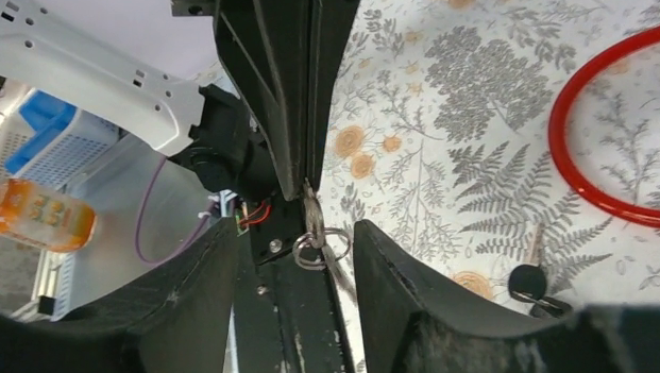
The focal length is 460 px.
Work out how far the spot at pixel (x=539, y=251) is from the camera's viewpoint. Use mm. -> Roughly 365 mm
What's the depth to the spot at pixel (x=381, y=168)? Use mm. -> Roughly 479 mm
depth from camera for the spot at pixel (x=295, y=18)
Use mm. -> Roughly 149 mm
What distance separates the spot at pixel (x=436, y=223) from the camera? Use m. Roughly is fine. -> Roughly 0.42 m
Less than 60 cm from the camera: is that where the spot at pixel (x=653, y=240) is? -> Yes
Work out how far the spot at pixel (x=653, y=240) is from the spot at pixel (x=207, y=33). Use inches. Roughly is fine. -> Roughly 25 in
